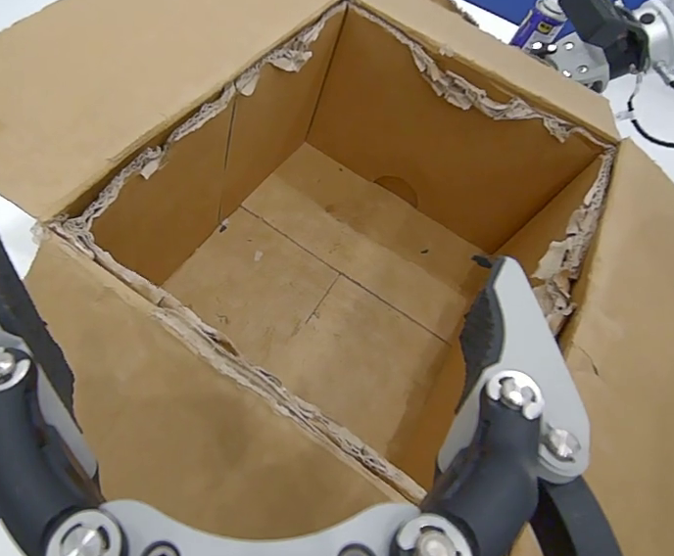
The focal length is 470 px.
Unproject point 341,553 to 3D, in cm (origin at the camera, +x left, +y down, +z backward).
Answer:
(0.0, 3.6, -6.5)

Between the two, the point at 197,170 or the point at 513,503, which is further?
the point at 197,170

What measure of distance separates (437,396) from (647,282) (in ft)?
0.495

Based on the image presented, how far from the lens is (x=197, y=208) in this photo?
33.4cm

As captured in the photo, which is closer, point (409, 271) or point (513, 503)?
point (513, 503)

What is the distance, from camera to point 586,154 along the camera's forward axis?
0.366 metres

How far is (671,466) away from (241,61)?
0.995 feet

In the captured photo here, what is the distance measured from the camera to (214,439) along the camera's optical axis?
7.12 inches

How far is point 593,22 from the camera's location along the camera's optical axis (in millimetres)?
468

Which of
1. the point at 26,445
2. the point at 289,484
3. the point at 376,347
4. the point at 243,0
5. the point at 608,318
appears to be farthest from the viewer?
the point at 376,347

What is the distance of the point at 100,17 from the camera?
0.255 m

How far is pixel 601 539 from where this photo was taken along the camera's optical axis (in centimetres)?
8.5

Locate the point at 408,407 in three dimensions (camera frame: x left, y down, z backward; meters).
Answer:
(-0.052, 0.096, -0.370)

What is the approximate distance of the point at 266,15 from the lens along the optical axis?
305mm

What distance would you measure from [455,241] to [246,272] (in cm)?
20.7

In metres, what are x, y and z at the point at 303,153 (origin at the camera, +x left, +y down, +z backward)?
(0.034, -0.127, -0.473)

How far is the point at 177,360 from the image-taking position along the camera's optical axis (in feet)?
0.597

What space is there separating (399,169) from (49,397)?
41.3 centimetres

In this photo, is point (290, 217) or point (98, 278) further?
point (290, 217)

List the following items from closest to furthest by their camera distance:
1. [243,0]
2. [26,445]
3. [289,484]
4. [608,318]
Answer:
[26,445]
[289,484]
[608,318]
[243,0]

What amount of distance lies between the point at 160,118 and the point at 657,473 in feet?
0.947

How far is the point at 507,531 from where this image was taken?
0.074m

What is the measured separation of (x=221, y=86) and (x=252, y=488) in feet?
0.692
